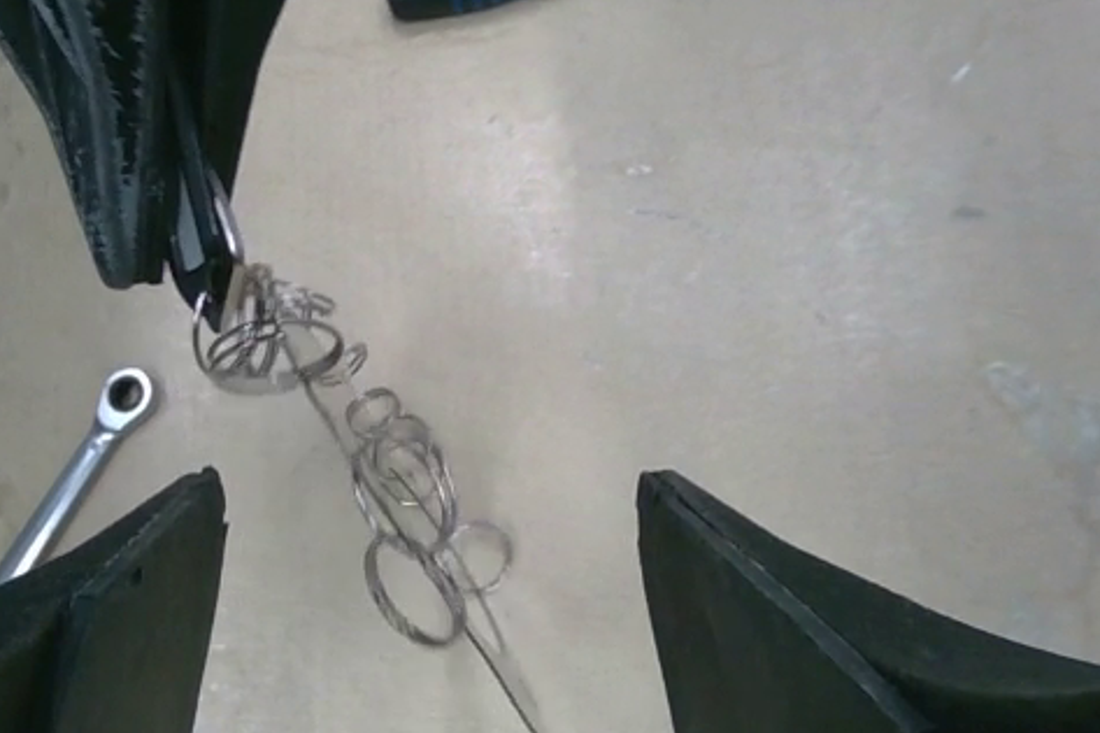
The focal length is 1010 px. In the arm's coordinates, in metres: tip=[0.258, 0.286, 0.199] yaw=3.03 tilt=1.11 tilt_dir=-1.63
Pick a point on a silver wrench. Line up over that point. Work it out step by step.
Silver wrench: pixel (126, 401)
Where the gripper would land: (502, 532)
Gap right in the picture ~ -0.132 m
Gap up in the picture ~ 0.046 m
Picture right, in the arm's axes = (cos(yaw), sin(yaw)) = (cos(3.03), sin(3.03)) = (-0.994, 0.111)
Picture up, in the arm's axes = (-sin(yaw), cos(yaw)) = (-0.111, -0.994)
Move = gap right * picture right + gap up * picture up = -0.132 * (-0.994, 0.111) + 0.046 * (-0.111, -0.994) = (0.126, -0.060) m
New position = tip + move = (0.258, 0.286) + (0.126, -0.060) = (0.384, 0.226) m
Distance to move = sqrt(0.126**2 + (-0.060)**2) = 0.140 m
Lined up to begin with (within 0.02 m)? 0.140 >= 0.02, so no
